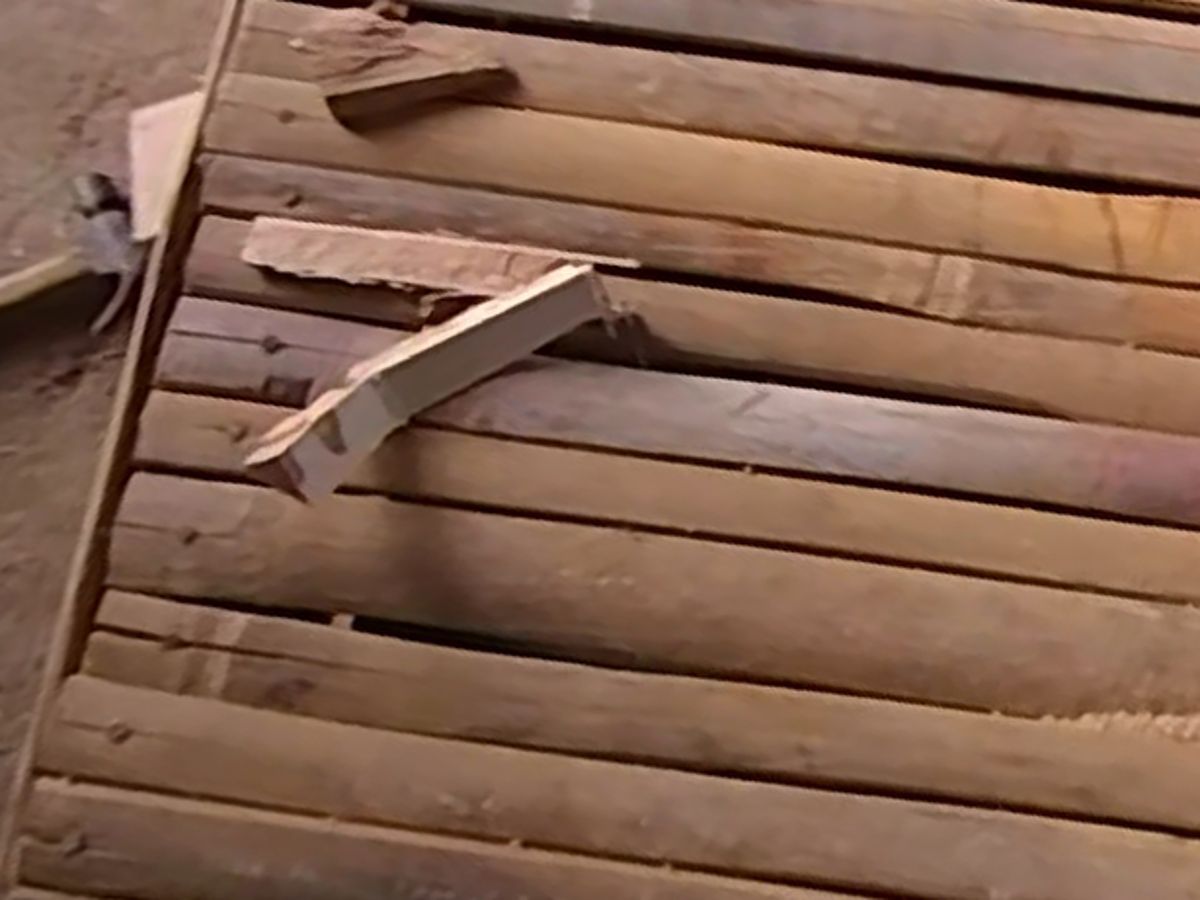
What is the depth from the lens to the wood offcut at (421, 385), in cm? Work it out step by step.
Edge pixels: (259, 481), (593, 270)
Real size across the line of sight ≈ 9.5 cm
Size in pixels = √((593 − 259)² + (481 − 270)²) = 395 px
Focal length ≈ 1390 px
Distance = focal length × real size / size in pixels = 1390 × 9.5 / 395 = 33.4 cm
